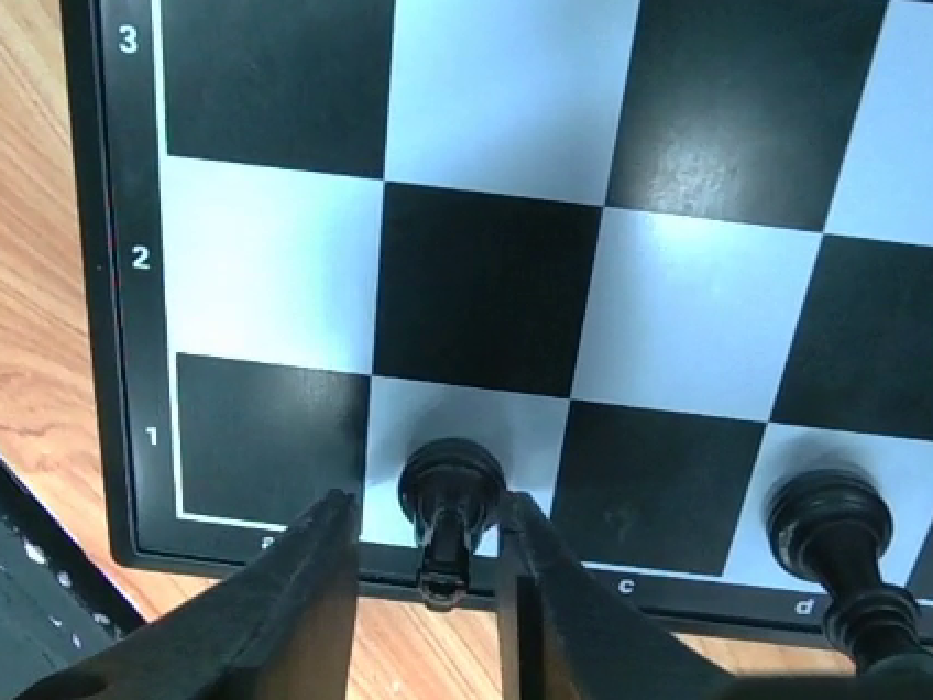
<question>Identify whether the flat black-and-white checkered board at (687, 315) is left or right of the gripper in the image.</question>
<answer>right</answer>
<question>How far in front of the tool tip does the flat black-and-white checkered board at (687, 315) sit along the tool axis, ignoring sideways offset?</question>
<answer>about 1.8 centimeters</answer>
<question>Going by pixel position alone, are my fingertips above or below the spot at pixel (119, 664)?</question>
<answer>above</answer>
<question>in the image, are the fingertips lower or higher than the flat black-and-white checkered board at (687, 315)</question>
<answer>lower</answer>
